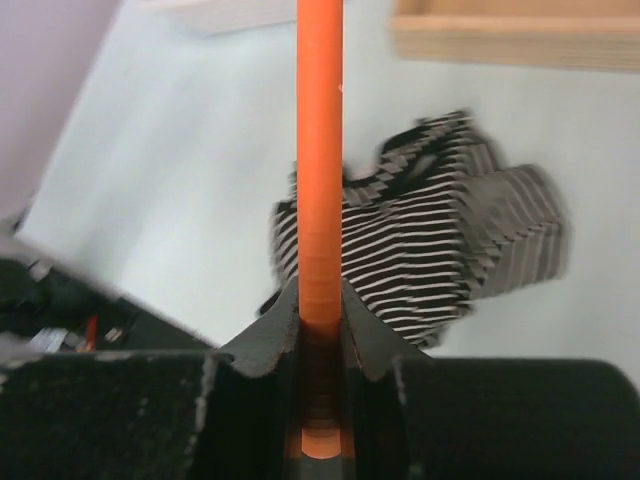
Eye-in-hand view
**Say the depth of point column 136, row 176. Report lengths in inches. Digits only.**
22.7

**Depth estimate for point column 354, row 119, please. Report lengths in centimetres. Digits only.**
45.4

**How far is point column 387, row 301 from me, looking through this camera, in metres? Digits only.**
0.316

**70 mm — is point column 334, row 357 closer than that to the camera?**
No.

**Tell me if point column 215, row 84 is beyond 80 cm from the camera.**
No.

